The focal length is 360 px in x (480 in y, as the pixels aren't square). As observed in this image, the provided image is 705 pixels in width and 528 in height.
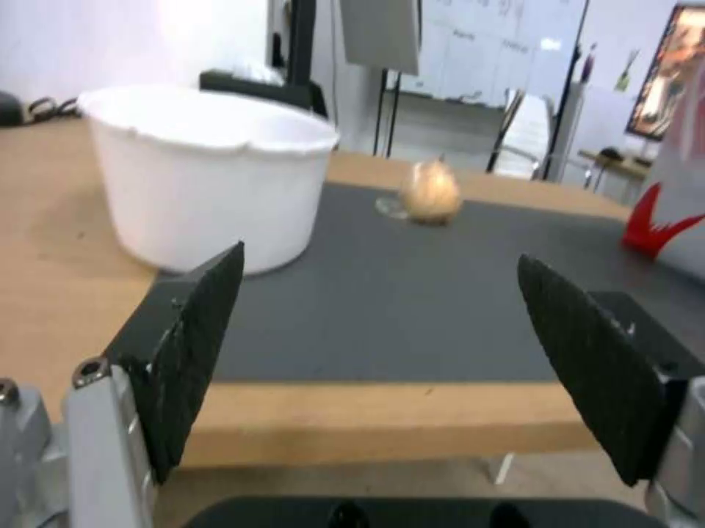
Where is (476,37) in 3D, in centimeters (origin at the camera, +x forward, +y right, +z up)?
(272.5, 96.1, 133.6)

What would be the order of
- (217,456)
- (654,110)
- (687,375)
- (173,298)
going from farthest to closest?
(654,110) > (217,456) > (173,298) > (687,375)

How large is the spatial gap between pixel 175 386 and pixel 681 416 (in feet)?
0.356

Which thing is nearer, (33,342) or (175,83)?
(33,342)

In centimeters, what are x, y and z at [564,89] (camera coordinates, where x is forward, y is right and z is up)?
(302.2, 181.4, 115.1)

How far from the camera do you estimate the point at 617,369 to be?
82mm

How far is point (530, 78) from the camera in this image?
2.930 m

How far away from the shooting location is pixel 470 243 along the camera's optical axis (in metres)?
0.474

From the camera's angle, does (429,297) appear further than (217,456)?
Yes

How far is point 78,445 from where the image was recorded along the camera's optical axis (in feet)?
0.202

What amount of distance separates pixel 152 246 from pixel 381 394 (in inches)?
7.97

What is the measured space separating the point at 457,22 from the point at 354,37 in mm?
1201

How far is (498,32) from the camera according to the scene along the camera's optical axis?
9.001 feet

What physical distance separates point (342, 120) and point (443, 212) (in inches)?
102.04

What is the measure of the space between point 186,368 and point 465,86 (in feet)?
10.136

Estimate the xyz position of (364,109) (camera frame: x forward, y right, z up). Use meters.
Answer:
(2.927, 0.104, 0.978)

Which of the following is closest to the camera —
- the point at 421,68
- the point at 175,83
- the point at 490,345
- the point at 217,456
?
the point at 217,456

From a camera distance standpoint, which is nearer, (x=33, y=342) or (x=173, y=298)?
(x=173, y=298)

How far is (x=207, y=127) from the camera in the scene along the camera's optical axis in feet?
1.378

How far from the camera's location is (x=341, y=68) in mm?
2789

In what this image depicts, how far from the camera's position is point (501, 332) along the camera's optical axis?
0.321 m

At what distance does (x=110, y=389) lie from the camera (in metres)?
0.070

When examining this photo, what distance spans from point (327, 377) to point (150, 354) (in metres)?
0.173
